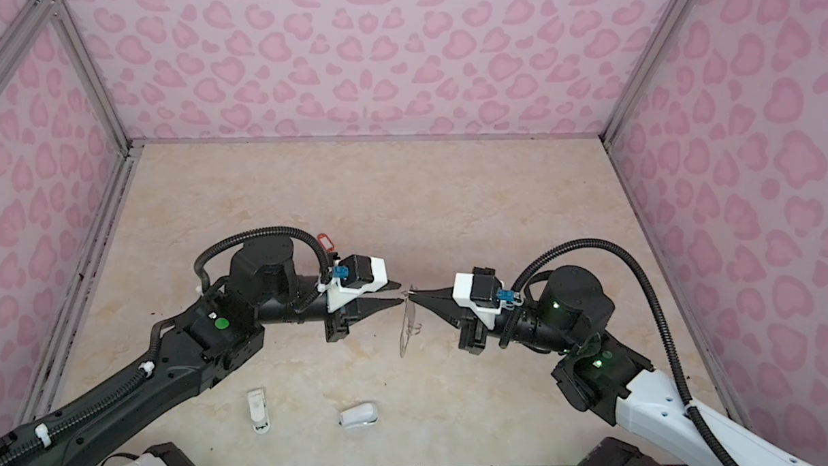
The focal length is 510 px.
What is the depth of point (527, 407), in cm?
84.2
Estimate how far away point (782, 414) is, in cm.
80.8
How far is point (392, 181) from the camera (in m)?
1.151
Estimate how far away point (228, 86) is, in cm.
114.3
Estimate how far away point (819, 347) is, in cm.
74.8
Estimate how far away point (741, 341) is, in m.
0.886
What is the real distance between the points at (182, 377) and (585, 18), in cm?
97.9
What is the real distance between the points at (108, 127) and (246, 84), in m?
0.349
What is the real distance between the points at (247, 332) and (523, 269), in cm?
31.3
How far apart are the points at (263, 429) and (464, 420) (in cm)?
32.5
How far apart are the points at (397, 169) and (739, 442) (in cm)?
78.6
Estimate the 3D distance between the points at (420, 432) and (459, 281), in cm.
37.4
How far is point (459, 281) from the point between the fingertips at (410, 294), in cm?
11.2
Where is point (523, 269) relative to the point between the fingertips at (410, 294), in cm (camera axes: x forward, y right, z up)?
-11.9, 10.8, 5.4
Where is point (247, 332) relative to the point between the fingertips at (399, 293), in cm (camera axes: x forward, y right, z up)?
-10.9, -18.1, -1.9
